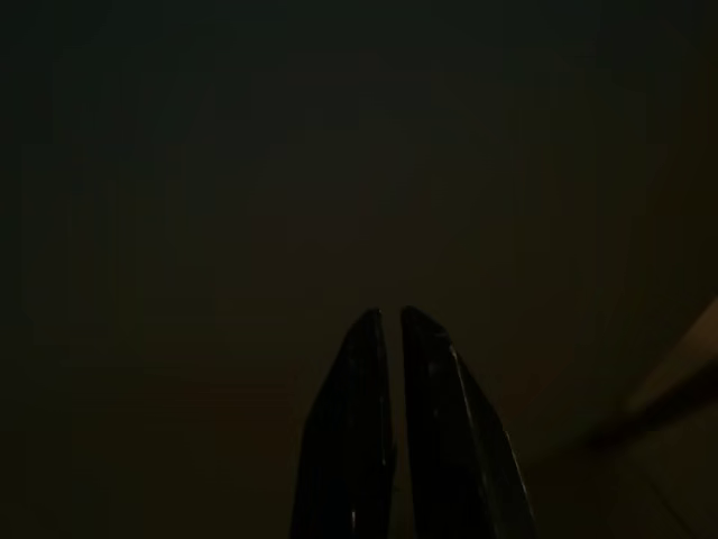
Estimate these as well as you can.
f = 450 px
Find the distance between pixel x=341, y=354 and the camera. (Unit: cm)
About 9.2 cm.
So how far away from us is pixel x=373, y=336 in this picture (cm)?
About 9.6 cm.
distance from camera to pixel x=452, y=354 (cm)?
About 8.4 cm.
